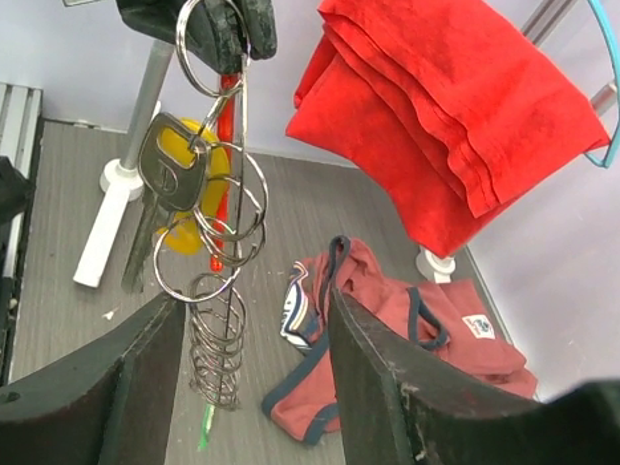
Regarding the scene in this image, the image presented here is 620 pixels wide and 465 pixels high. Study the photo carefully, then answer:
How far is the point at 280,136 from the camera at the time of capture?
2.955 feet

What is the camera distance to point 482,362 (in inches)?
28.84

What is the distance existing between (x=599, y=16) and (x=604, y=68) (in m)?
0.309

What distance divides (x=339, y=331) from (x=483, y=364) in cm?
66.5

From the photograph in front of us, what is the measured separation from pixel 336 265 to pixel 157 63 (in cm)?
34.6

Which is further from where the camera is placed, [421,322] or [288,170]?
[288,170]

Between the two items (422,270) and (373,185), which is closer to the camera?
(422,270)

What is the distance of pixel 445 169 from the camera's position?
626 mm

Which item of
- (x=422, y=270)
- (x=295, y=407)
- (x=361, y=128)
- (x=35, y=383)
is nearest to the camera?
(x=35, y=383)

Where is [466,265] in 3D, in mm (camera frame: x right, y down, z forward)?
(267, 56, 921)

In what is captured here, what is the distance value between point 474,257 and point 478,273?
3.7 cm

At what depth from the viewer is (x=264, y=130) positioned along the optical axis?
2.935ft

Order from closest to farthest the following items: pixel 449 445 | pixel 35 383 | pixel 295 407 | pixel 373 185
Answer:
pixel 449 445 < pixel 35 383 < pixel 295 407 < pixel 373 185

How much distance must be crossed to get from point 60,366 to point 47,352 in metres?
0.520

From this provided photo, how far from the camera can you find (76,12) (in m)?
0.683

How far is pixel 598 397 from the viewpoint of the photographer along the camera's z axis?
0.123 ft

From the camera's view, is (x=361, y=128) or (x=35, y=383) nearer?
(x=35, y=383)

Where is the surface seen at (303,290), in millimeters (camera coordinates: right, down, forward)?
(-10, 78, 707)

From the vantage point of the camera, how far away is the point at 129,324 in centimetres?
11.1

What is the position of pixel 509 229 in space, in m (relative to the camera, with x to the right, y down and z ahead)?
(0.327, -0.005, 0.891)

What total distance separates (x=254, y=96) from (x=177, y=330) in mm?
768

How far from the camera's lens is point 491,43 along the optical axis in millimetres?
541

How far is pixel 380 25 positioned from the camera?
23.20 inches
